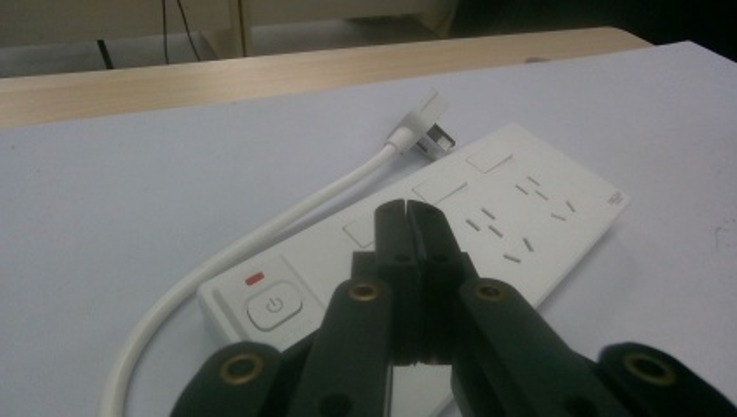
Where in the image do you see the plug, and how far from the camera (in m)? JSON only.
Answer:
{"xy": [430, 125], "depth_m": 0.226}

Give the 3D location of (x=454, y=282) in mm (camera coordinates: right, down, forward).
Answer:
(17, 15, 76)

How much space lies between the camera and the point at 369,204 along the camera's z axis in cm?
17.9

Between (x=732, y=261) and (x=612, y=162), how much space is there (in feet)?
0.304

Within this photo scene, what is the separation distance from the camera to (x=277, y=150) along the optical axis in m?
0.233

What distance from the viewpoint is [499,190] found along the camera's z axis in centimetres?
20.0

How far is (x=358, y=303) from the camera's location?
0.068 metres

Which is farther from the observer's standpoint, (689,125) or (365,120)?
(689,125)

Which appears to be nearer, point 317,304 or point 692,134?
point 317,304

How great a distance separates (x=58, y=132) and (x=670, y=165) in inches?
16.38

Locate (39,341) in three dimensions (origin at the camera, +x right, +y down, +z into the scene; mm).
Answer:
(-125, 50, 142)

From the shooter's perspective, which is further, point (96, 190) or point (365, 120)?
point (365, 120)

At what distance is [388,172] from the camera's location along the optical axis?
23.4cm

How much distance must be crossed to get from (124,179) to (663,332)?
286mm

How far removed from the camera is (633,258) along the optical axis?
0.703 feet

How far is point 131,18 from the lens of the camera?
109.6cm

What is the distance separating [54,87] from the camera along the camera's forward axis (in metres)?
0.277

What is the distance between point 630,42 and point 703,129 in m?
0.245

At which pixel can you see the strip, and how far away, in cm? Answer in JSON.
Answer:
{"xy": [522, 216], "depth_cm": 18.9}
